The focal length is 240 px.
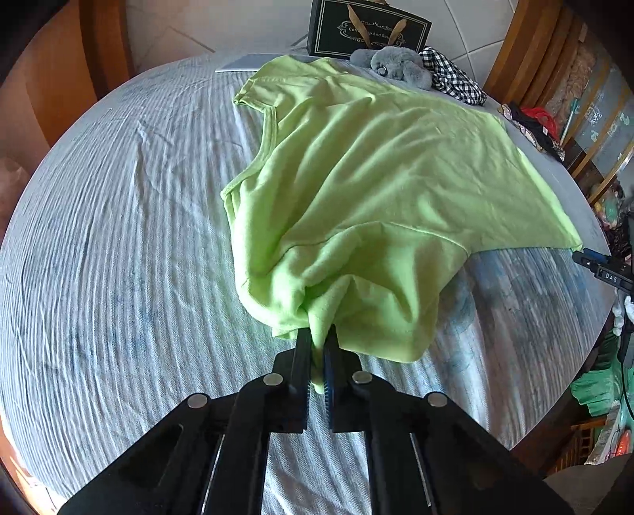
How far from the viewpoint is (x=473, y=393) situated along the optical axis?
12.7cm

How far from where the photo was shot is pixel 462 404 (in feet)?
0.41

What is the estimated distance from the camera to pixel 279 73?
1.026ft

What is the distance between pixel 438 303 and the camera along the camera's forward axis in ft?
0.53

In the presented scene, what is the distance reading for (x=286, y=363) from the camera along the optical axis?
0.285 ft

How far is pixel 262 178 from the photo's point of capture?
17.3 centimetres

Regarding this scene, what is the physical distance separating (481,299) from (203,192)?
0.824 feet

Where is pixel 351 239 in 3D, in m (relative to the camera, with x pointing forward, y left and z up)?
(0.144, -0.022, 0.018)

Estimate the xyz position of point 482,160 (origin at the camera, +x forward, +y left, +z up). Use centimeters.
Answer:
(26.7, -24.4, 15.8)

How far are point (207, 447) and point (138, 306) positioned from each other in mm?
129

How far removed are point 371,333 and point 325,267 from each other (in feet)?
0.15

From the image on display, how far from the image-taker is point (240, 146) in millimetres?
217

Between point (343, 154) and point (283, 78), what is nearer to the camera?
point (343, 154)

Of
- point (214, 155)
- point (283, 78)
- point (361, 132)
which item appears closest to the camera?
point (214, 155)

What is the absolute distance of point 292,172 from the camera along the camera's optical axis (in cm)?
18.6

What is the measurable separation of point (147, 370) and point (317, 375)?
11.0 cm

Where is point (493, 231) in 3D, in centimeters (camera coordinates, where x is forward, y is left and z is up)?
(20.5, -18.9, 4.0)

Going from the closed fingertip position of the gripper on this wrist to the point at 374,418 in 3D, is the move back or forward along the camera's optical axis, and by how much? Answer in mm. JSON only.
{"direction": "back", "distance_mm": 72}

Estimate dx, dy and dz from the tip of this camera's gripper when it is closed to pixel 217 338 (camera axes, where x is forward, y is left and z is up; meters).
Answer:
(0.004, 0.058, -0.007)

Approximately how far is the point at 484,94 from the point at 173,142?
763 mm

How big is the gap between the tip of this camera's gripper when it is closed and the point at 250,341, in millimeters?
39

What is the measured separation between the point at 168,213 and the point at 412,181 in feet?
0.72

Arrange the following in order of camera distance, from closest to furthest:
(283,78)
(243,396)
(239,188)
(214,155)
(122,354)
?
(243,396), (122,354), (239,188), (214,155), (283,78)

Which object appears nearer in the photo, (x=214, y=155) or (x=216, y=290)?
(x=216, y=290)

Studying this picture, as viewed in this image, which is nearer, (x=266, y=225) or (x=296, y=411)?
(x=296, y=411)

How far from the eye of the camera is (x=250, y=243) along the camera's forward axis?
0.473 feet

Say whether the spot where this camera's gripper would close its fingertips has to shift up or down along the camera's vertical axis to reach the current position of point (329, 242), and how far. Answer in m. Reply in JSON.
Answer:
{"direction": "up", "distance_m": 0.050}
